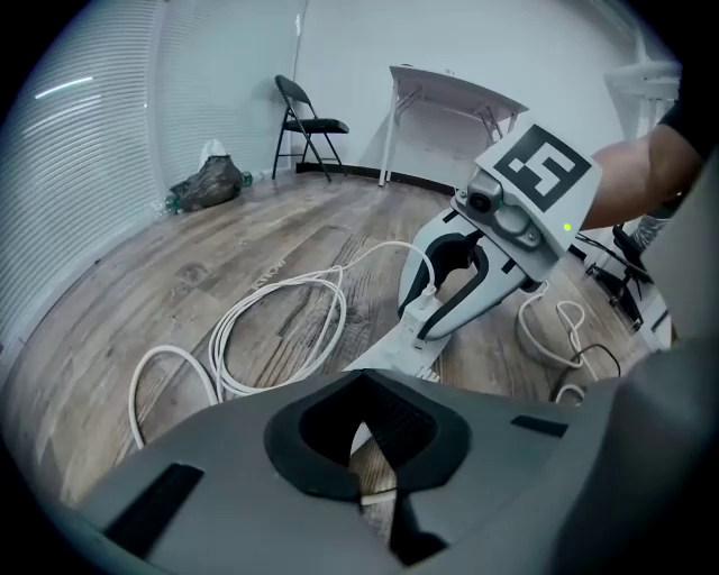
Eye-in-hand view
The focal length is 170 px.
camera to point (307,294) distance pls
254 mm
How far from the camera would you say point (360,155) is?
1372 mm
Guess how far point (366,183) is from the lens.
1128 mm
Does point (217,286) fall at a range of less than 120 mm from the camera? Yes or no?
no
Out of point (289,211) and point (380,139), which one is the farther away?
point (380,139)
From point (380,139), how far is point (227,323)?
1780 mm
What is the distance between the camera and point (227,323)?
190 mm
